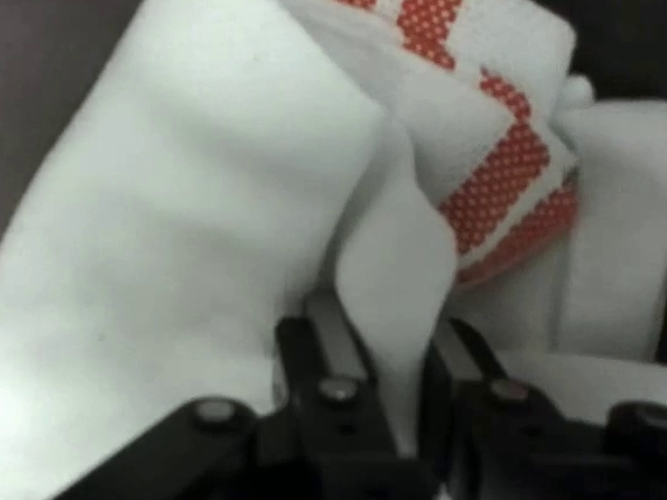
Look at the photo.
Along the viewing direction, how far away is the surface at x=189, y=423?

11.7 cm

If you stretched a string from the surface at x=280, y=179 straight to the surface at x=168, y=243, how long would it be?

2.5 cm

Need to know if the surface at x=233, y=435 is further from the camera than the surface at x=280, y=179.

nope

What's the camera's distance to the surface at x=249, y=23?

15.5 cm

Tell me the distance from the camera to the surface at x=94, y=12.

15.5 cm

I'd like the distance from the camera to the surface at x=293, y=263.

16.3 cm

